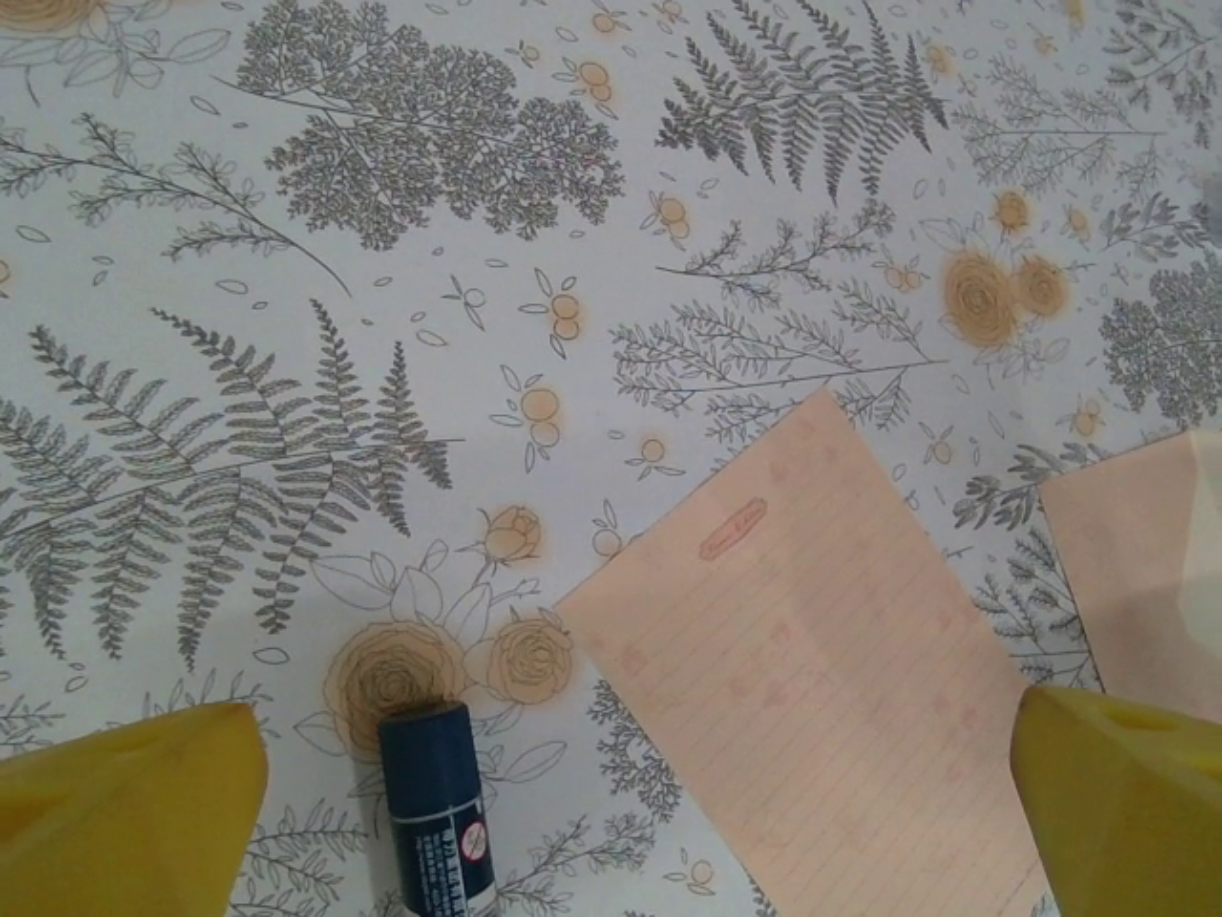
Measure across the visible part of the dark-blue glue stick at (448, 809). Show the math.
Physical size ≈ 2.4 cm
Opposite edges: (391, 818), (483, 805)
Apparent size = √((483 - 391)² + (818 - 805)²) = 93 px
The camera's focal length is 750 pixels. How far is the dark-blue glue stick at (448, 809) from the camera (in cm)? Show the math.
Depth = focal length × physical size / apparent size = 750 × 2.4 / 93 = 19.4 cm
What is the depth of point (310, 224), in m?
0.235
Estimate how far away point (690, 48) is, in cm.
30.2
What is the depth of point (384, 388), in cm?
23.4
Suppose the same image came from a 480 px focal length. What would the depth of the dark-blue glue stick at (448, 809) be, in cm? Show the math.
Depth = focal length × physical size / apparent size = 480 × 2.4 / 93 = 12.4 cm
